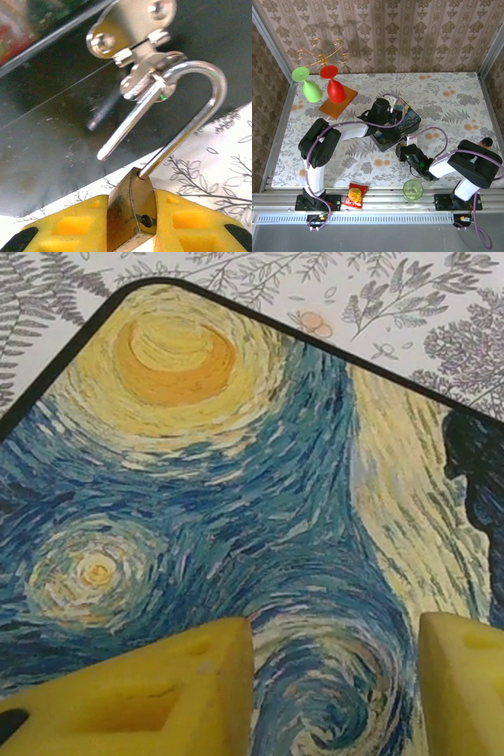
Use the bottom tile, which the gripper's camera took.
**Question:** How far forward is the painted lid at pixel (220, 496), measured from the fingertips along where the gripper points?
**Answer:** 1.1 inches

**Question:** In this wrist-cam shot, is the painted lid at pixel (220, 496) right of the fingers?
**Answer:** no

